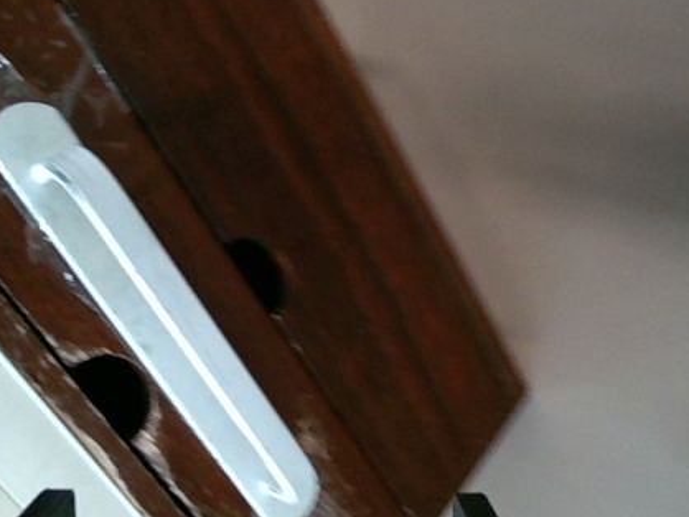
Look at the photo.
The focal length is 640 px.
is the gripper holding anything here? No, nothing is held between the jaws.
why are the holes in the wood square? they're round, not square
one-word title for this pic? Handle
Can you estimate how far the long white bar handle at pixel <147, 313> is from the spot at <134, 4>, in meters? 0.131 m
